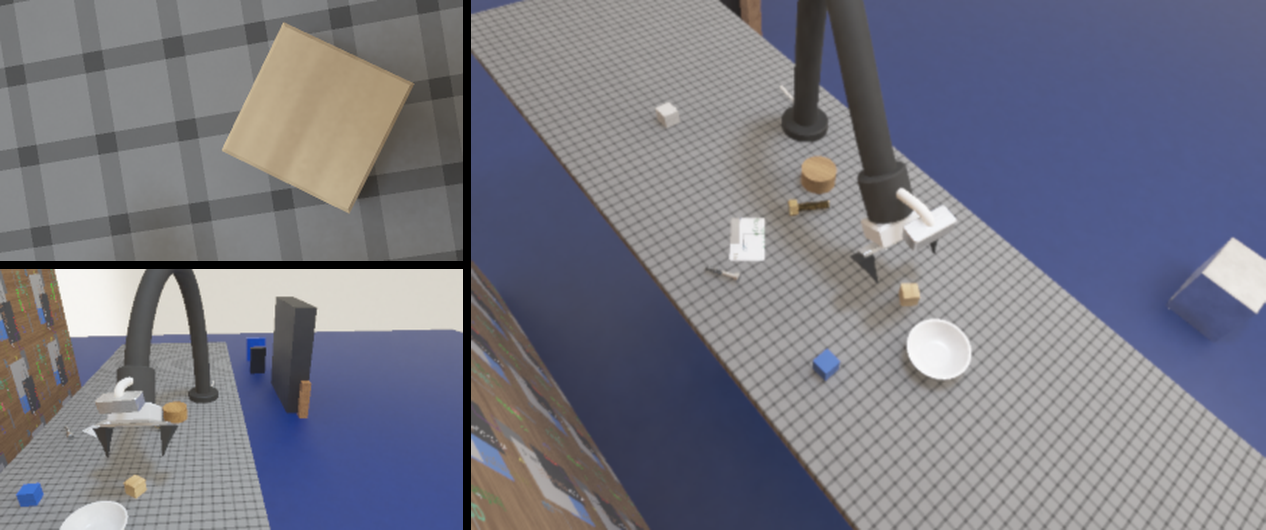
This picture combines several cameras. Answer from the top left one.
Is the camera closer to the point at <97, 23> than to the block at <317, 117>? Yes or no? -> no
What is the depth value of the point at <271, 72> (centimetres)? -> The point at <271, 72> sits about 13.6 cm away.
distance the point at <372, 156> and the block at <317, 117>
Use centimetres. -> Around 1.2 cm, point to point.
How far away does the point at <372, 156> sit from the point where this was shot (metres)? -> That's 0.134 m.
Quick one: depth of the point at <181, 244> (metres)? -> The camera is 0.164 m from the point at <181, 244>.
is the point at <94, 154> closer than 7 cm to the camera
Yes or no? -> no
